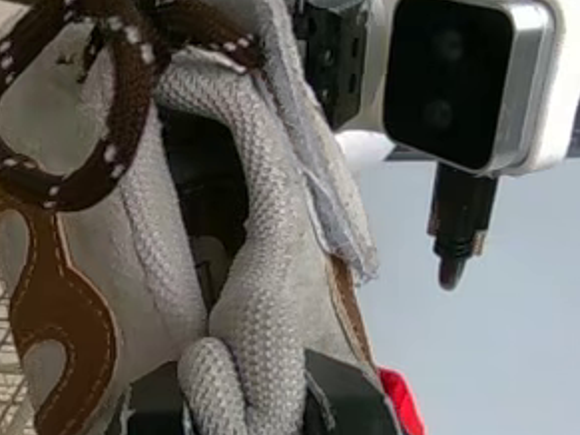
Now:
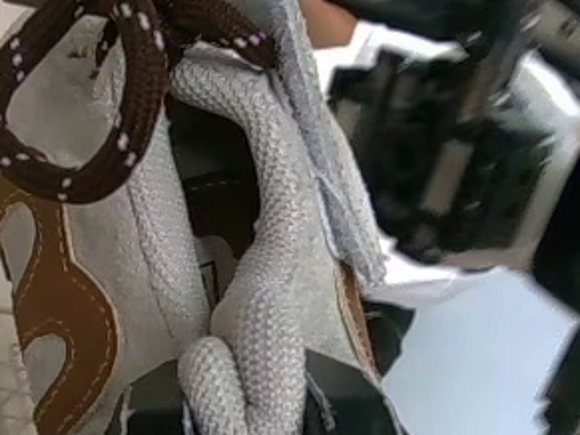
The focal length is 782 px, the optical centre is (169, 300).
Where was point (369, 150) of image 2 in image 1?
hidden
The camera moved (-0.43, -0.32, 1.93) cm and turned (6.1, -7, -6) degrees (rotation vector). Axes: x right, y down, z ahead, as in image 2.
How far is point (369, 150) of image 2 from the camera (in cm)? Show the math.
Same point in image 1: hidden, so can't triangulate
Estimated depth ≈ 22.0 cm
